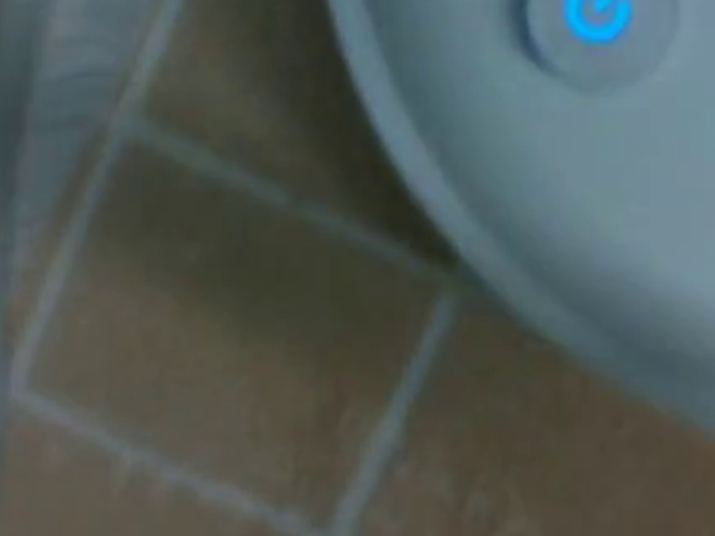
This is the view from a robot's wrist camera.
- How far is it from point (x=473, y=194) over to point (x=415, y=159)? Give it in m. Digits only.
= 0.007
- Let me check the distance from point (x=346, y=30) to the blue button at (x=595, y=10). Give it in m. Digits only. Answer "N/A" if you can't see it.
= 0.027
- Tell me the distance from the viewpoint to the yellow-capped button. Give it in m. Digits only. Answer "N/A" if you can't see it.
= N/A
